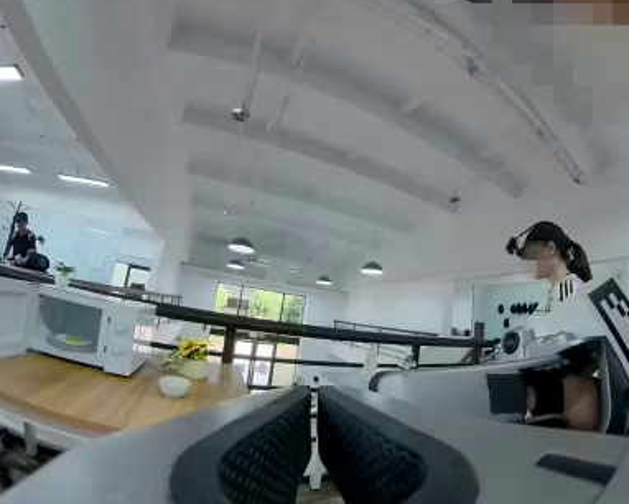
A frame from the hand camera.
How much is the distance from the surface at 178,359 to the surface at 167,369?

0.2 feet or so.

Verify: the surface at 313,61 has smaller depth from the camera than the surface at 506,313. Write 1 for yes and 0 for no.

1

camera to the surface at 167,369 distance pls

It's about 2.7 feet away.

